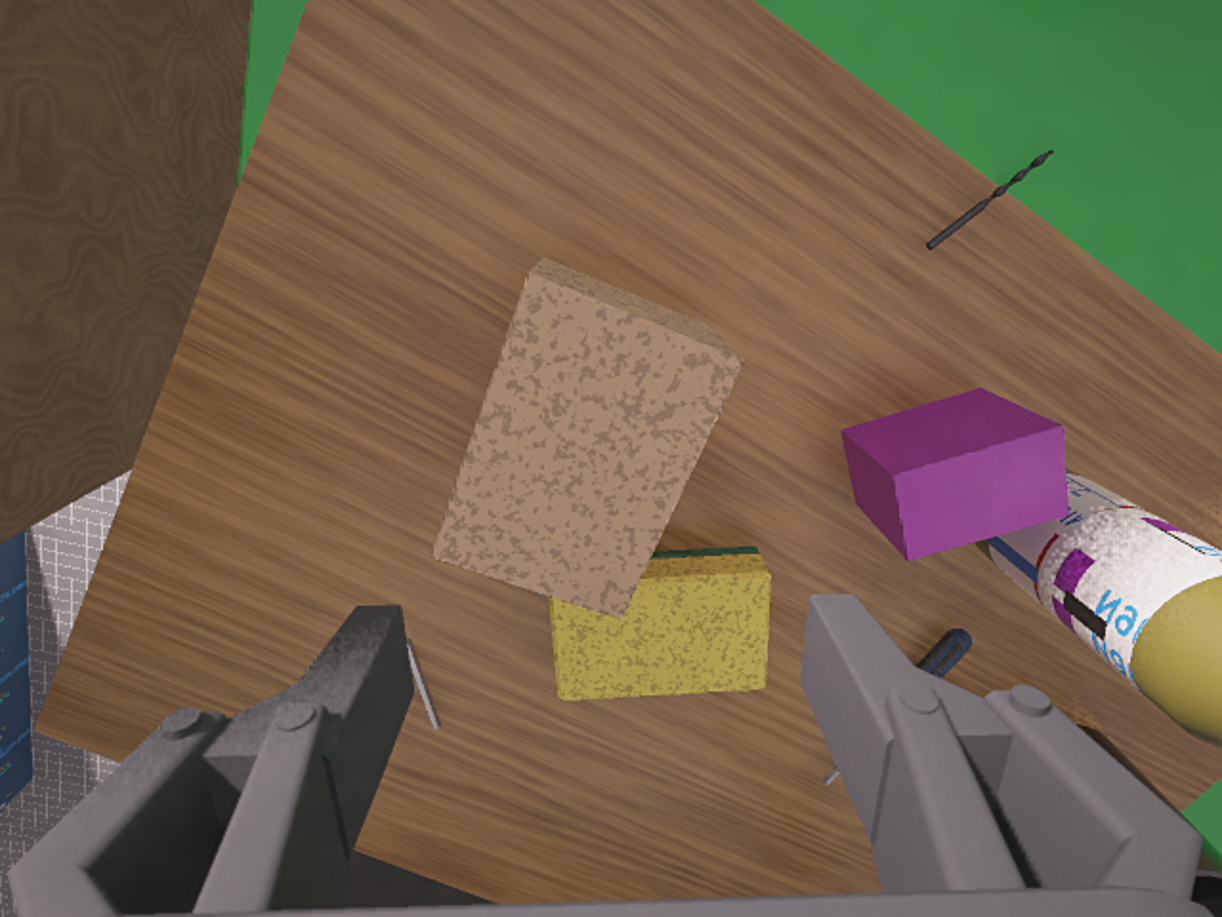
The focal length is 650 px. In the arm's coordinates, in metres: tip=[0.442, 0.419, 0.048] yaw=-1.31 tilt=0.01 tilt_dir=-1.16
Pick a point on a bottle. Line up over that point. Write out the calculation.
Bottle: at (1129, 597)
Where the gripper would land: (600, 459)
Gap right in the image ≈ 0.172 m
Gap up in the image ≈ -0.046 m
Image right, in the arm's axes = (cos(yaw), sin(yaw)) = (cos(-1.31), sin(-1.31)) = (0.258, -0.966)
Image up, in the arm's axes = (-sin(yaw), cos(yaw)) = (0.966, 0.258)
Move = gap right · image right + gap up · image up = 0.172 · (0.258, -0.966) + (-0.046) · (0.966, 0.258) = (0.000, -0.178) m
Goal = tip + move = (0.442, 0.419) + (0.000, -0.178) = (0.442, 0.241) m
Length of the move = √(0.000² + (-0.178)²) = 0.178 m
Lined up already (within 0.02 m)? 0.178 ≥ 0.02, so no
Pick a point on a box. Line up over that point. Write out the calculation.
Box: at (585, 440)
Where the gripper would land: (600, 459)
Gap right in the image ≈ -0.005 m
Gap up in the image ≈ 0.006 m
Image right, in the arm's axes = (cos(yaw), sin(yaw)) = (cos(-1.31), sin(-1.31)) = (0.258, -0.966)
Image up, in the arm's axes = (-sin(yaw), cos(yaw)) = (0.966, 0.258)
Move = gap right · image right + gap up · image up = -0.005 · (0.258, -0.966) + 0.006 · (0.966, 0.258) = (0.005, 0.006) m
Goal = tip + move = (0.442, 0.419) + (0.005, 0.006) = (0.447, 0.425) m
Length of the move = √(0.005² + 0.006²) = 0.008 m
Lined up already (within 0.02 m)? 0.008 < 0.02, so yes
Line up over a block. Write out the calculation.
Block: at (957, 472)
Where the gripper would land: (600, 459)
Gap right in the image ≈ 0.127 m
Gap up in the image ≈ -0.014 m
Image right, in the arm's axes = (cos(yaw), sin(yaw)) = (cos(-1.31), sin(-1.31)) = (0.258, -0.966)
Image up, in the arm's axes = (-sin(yaw), cos(yaw)) = (0.966, 0.258)
Move = gap right · image right + gap up · image up = 0.127 · (0.258, -0.966) + (-0.014) · (0.966, 0.258) = (0.019, -0.126) m
Goal = tip + move = (0.442, 0.419) + (0.019, -0.126) = (0.461, 0.293) m
Length of the move = √(0.019² + (-0.126)²) = 0.127 m
Lined up already (within 0.02 m)? 0.127 ≥ 0.02, so no
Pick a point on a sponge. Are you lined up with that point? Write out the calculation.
Sponge: at (671, 631)
Where the gripper would land: (600, 459)
Gap right in the image ≈ 0.029 m
Gap up in the image ≈ -0.097 m
Image right, in the arm's axes = (cos(yaw), sin(yaw)) = (cos(-1.31), sin(-1.31)) = (0.258, -0.966)
Image up, in the arm's axes = (-sin(yaw), cos(yaw)) = (0.966, 0.258)
Move = gap right · image right + gap up · image up = 0.029 · (0.258, -0.966) + (-0.097) · (0.966, 0.258) = (-0.086, -0.053) m
Goal = tip + move = (0.442, 0.419) + (-0.086, -0.053) = (0.356, 0.366) m
Length of the move = √((-0.086)² + (-0.053)²) = 0.101 m
Lined up (within 0.02 m)? 0.101 ≥ 0.02, so no
